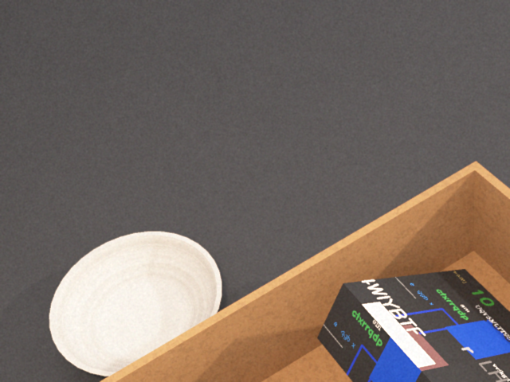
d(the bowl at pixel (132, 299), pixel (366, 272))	6 in.
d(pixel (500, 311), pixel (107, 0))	19 in.
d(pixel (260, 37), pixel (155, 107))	4 in.
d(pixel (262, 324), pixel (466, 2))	15 in.
